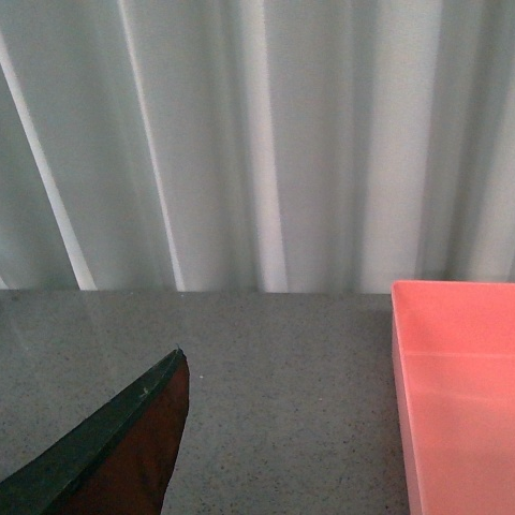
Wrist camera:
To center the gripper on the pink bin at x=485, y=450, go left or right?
Right
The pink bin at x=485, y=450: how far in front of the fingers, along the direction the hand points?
Around 19.4 cm
